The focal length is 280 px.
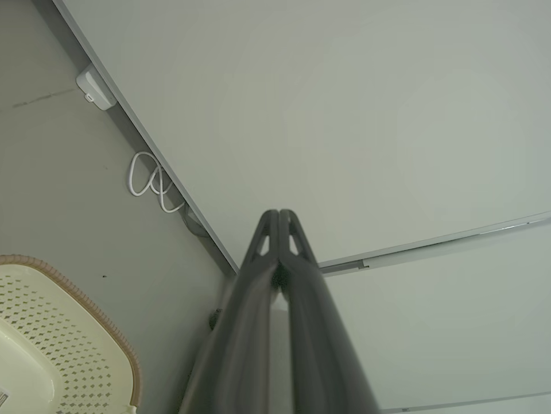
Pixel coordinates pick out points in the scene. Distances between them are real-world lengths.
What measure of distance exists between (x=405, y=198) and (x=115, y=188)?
2.442 ft

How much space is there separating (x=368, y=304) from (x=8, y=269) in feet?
3.21

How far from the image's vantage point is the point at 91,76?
2.150 ft

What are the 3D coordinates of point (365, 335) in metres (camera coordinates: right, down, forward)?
(0.361, 0.512, 1.115)

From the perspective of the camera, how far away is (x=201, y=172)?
773 millimetres

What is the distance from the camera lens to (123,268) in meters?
0.65

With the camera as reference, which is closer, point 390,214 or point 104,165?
point 104,165

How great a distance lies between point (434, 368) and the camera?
1.19 metres

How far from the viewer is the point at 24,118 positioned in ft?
1.71

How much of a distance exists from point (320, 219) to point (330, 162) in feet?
0.62

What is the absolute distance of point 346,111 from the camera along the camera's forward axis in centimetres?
63.6

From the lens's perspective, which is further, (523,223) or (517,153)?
(523,223)

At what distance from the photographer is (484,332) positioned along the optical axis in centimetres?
102.0

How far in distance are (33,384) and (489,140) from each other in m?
0.99

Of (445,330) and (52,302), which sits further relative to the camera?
(445,330)

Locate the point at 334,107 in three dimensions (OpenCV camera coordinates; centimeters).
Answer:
(13.7, -23.0, 63.3)

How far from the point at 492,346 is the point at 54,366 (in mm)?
1381

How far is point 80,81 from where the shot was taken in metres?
0.65

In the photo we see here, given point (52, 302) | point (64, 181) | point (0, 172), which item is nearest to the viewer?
point (52, 302)

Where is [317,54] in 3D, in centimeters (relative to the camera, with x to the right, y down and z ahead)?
(8.9, -32.1, 57.5)

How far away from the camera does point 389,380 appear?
1291 millimetres

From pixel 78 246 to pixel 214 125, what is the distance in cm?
38.8

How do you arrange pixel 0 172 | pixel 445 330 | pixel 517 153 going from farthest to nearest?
1. pixel 445 330
2. pixel 517 153
3. pixel 0 172
